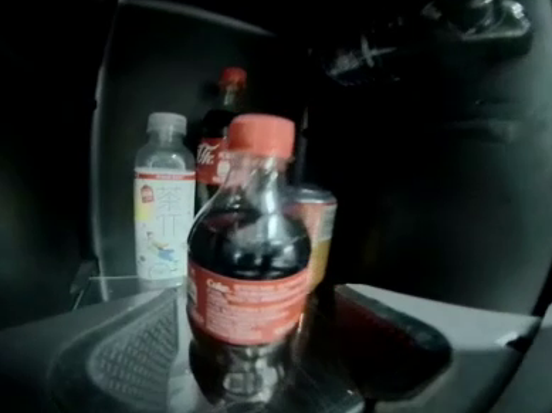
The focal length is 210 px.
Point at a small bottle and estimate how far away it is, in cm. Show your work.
Location: (165, 165)
Opposite edges: (135, 200), (193, 200)
Span in pixels = 193 - 135 = 58 px
Real span ≈ 5.7 cm
Depth = focal length * real span / span in pixels = 210 * 5.7 / 58 = 20.6 cm
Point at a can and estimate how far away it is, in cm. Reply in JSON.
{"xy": [312, 203], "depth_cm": 21.4}
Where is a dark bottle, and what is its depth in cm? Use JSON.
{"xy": [212, 162], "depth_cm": 21.0}
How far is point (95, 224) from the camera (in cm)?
21.3
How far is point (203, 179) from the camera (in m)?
0.215
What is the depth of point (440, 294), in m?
0.152
